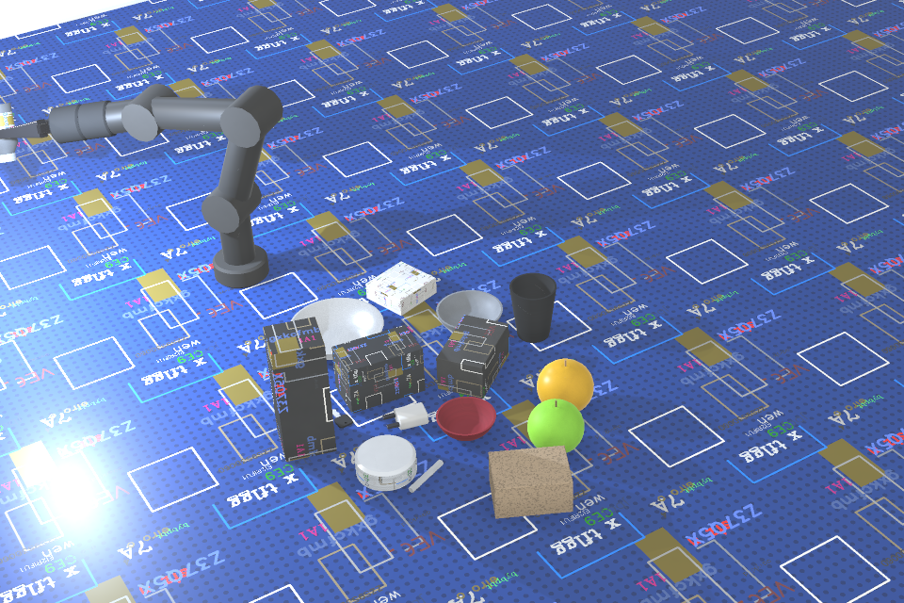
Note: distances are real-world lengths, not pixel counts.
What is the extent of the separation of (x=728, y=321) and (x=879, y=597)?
1.932 ft

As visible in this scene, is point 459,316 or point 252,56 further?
point 252,56

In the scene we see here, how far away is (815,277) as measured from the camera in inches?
92.87

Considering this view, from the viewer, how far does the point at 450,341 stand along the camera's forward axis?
7.083ft

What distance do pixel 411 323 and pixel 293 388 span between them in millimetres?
369

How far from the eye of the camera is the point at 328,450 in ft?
6.73

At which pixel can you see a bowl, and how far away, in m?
[468,306], 2.316 m

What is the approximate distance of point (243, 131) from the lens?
2206 mm

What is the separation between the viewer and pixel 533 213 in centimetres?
255.0

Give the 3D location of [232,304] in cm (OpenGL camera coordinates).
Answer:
(-35.8, -0.5, -235.9)

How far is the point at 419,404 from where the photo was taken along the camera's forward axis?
2102mm

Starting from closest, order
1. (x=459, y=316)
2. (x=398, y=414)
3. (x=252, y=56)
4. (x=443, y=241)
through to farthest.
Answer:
(x=398, y=414) → (x=459, y=316) → (x=443, y=241) → (x=252, y=56)

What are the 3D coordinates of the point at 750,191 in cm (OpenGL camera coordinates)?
(53.2, 19.5, -258.1)

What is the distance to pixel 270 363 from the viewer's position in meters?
1.97

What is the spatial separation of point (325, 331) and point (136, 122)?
47.6cm

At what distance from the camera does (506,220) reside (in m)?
2.54

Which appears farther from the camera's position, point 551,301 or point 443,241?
point 443,241

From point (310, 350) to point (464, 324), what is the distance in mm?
326
